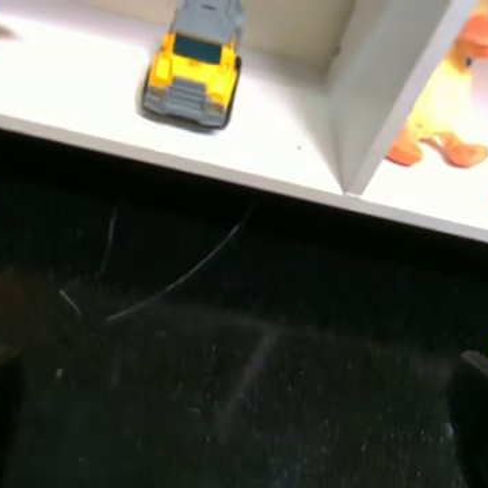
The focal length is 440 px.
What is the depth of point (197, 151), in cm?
29.9
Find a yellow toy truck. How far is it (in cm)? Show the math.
Pixel: (190, 86)
Opposite edges: (161, 49), (239, 67)
Apparent span = √((239 − 161)² + (67 − 49)²) = 80 px
Physical span ≈ 5.3 cm
Depth = focal length × physical span ÷ apparent span = 440 × 5.3 ÷ 80 = 29.1 cm
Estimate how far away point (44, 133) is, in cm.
28.7
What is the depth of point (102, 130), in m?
0.29
